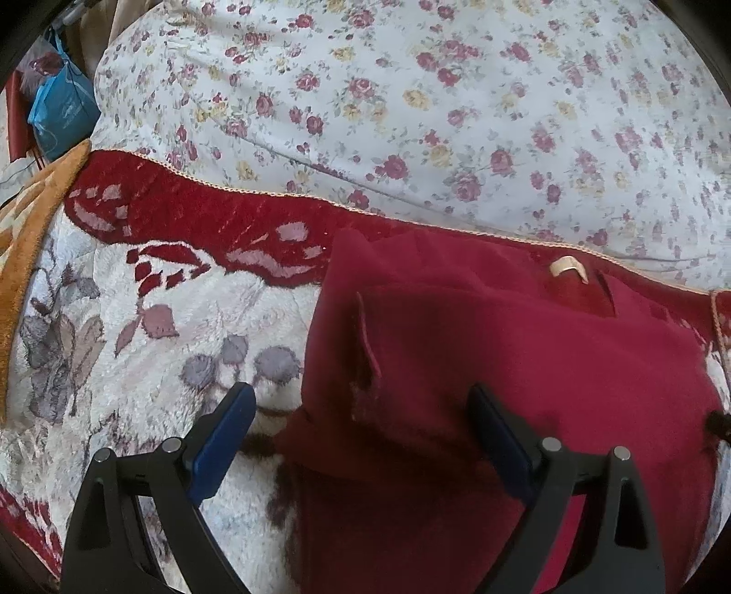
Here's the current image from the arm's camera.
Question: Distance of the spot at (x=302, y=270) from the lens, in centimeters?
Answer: Roughly 21 cm from the viewpoint.

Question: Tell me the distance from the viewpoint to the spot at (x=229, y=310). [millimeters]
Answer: 169 mm.

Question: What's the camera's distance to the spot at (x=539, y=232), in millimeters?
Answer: It's 259 mm away.

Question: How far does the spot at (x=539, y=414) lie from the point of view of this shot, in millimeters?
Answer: Its depth is about 99 mm.

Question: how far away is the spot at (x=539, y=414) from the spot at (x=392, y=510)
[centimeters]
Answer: They're about 8 cm apart.

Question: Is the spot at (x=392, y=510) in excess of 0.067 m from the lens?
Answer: yes

